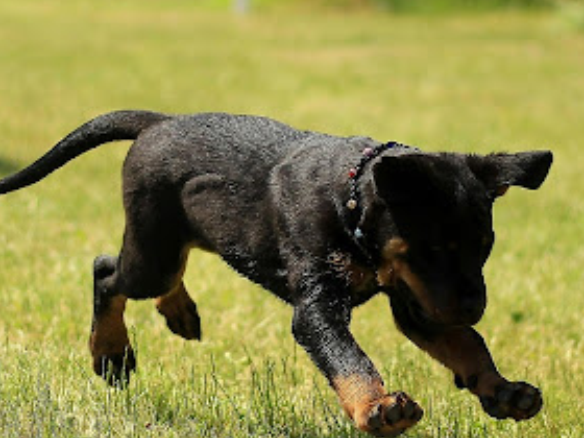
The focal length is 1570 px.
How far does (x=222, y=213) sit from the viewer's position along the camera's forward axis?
12.7 feet

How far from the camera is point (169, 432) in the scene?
3979 millimetres

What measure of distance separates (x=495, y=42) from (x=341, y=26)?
2211 millimetres

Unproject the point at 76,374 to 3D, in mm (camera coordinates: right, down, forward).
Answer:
(-627, 452, 4542)

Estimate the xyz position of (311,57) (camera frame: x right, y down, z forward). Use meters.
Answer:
(0.18, -1.46, 14.20)

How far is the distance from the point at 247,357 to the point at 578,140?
5.45m

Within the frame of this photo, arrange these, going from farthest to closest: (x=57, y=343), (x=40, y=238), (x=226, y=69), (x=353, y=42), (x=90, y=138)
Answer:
1. (x=353, y=42)
2. (x=226, y=69)
3. (x=40, y=238)
4. (x=57, y=343)
5. (x=90, y=138)

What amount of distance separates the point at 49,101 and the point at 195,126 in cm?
709

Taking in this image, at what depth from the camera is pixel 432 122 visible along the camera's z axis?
1047 cm

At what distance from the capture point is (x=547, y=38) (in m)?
16.0

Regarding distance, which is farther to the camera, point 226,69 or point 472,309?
point 226,69

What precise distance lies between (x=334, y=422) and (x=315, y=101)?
23.9 ft

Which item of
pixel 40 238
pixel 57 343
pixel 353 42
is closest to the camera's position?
pixel 57 343

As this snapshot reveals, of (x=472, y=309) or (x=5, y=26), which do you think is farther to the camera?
(x=5, y=26)

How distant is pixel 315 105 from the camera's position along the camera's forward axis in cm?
1119

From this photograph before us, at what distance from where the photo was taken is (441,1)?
18929 millimetres

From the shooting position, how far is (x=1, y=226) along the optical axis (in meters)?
6.66

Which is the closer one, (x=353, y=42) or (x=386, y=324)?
(x=386, y=324)

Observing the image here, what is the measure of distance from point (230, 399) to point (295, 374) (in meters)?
0.53

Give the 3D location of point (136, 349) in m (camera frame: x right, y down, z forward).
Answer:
(-0.50, 0.42, 4.99)

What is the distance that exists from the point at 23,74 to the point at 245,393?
27.1 ft

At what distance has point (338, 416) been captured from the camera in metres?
4.32

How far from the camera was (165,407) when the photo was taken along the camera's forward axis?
4.28 metres
